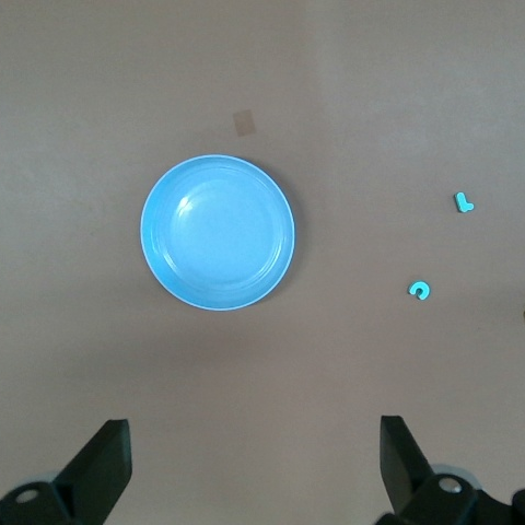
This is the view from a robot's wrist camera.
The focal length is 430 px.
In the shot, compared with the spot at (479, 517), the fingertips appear higher.
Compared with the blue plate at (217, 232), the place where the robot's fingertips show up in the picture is lower.
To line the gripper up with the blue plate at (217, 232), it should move 0.079 m left and 0.073 m up.
